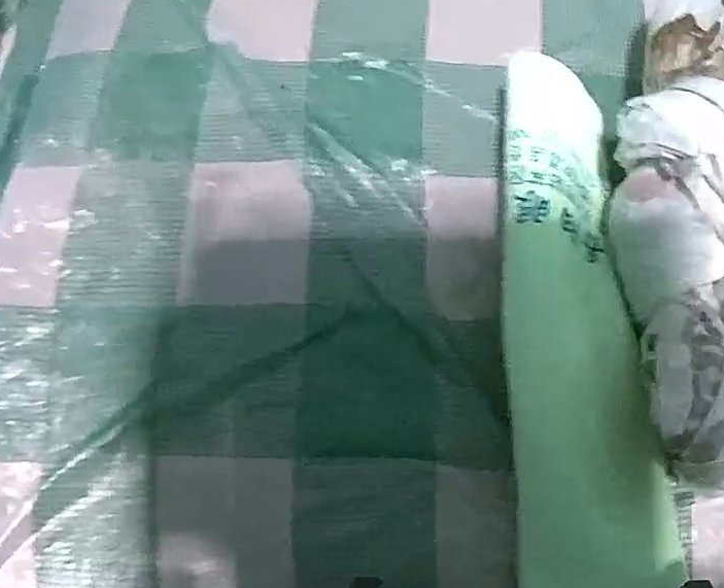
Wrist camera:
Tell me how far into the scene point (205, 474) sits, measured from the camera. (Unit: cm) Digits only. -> 12.8
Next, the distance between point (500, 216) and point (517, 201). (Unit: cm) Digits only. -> 2.0
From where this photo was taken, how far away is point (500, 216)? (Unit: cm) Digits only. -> 14.3
